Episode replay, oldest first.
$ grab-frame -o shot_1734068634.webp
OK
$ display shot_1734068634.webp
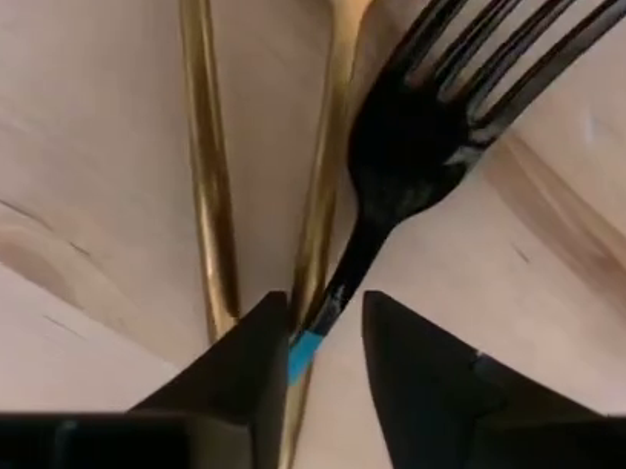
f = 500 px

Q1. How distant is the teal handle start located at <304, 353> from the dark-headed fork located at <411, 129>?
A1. The Euclidean distance from the dark-headed fork located at <411, 129> to the teal handle start located at <304, 353> measures 58 millimeters.

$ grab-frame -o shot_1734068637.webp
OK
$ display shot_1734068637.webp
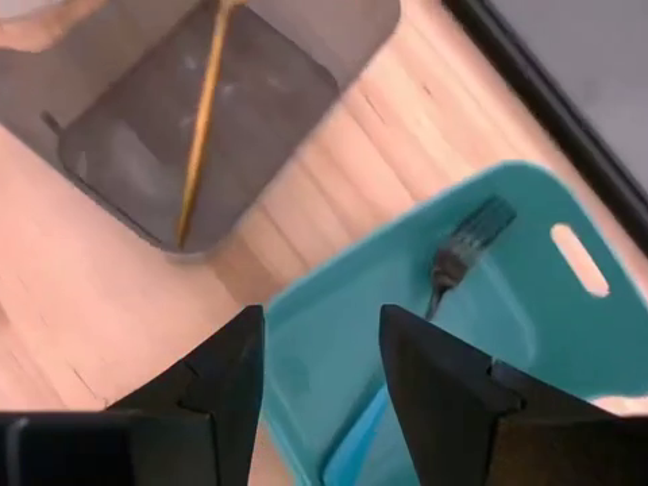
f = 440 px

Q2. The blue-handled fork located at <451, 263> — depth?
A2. The camera depth at the blue-handled fork located at <451, 263> is 287 millimeters.

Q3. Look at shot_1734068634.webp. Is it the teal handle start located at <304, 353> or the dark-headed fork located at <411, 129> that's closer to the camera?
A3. Out of the teal handle start located at <304, 353> and the dark-headed fork located at <411, 129>, closest to the camera is the dark-headed fork.

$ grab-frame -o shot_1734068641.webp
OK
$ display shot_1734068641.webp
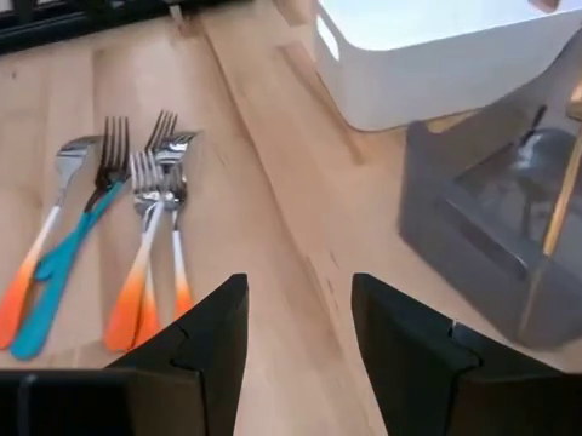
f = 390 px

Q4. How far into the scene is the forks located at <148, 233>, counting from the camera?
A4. Looking through the camera, the forks located at <148, 233> are about 289 millimeters away.

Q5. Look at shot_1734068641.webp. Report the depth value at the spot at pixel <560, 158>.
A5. The camera depth at the spot at pixel <560, 158> is 313 millimeters.

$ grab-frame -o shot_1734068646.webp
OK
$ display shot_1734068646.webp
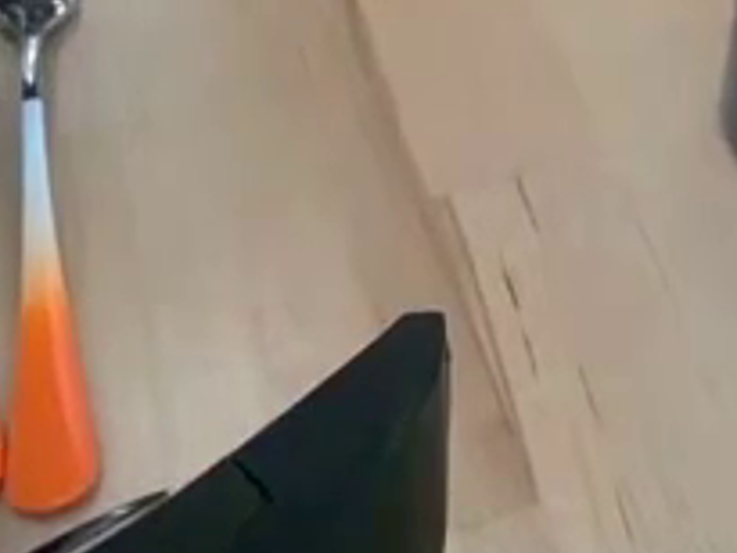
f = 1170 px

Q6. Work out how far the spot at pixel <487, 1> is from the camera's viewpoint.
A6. The distance between the lens and the spot at pixel <487, 1> is 290 millimeters.

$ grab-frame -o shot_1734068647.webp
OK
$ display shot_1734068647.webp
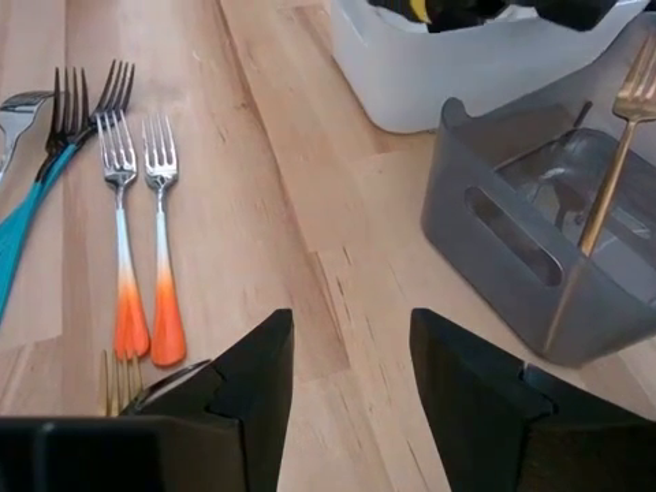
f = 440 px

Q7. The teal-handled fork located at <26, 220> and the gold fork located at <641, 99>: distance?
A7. Straight-line distance, the teal-handled fork located at <26, 220> to the gold fork located at <641, 99>: 370 millimeters.

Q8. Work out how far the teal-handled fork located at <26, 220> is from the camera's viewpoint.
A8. From the viewpoint of this photo, the teal-handled fork located at <26, 220> is 259 millimeters away.

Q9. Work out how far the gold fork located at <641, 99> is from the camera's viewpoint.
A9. The range from the camera to the gold fork located at <641, 99> is 261 millimeters.

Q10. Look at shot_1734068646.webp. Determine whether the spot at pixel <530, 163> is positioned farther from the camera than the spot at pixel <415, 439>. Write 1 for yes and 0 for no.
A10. 1

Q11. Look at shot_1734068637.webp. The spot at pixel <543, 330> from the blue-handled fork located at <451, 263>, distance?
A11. The distance separating the spot at pixel <543, 330> and the blue-handled fork located at <451, 263> is roughly 83 millimeters.

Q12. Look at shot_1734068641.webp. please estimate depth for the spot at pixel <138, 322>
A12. From the look of it, the spot at pixel <138, 322> is 249 millimeters from the camera.

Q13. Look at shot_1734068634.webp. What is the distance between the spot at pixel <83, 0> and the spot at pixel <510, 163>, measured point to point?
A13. The 3D distance between the spot at pixel <83, 0> and the spot at pixel <510, 163> comes to 86 millimeters.

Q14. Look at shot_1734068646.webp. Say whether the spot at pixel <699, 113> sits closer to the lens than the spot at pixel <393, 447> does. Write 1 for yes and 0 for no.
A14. 0

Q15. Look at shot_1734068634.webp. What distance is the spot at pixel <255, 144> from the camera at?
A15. Looking through the camera, the spot at pixel <255, 144> is about 97 millimeters away.

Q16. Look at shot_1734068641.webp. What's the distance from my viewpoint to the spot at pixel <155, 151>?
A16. In camera coordinates, the spot at pixel <155, 151> has a depth of 342 millimeters.

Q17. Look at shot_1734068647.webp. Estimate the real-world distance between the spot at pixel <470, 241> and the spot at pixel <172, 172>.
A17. A straight line from the spot at pixel <470, 241> to the spot at pixel <172, 172> would be 191 millimeters long.

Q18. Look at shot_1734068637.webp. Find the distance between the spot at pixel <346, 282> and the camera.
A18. From the look of it, the spot at pixel <346, 282> is 287 millimeters from the camera.

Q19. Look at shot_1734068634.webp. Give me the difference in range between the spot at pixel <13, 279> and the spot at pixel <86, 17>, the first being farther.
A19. The depth gap between the spot at pixel <86, 17> and the farther spot at pixel <13, 279> is 25 millimeters.

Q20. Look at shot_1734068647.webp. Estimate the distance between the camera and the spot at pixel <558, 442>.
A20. Seen from the camera, the spot at pixel <558, 442> lies at a depth of 55 millimeters.

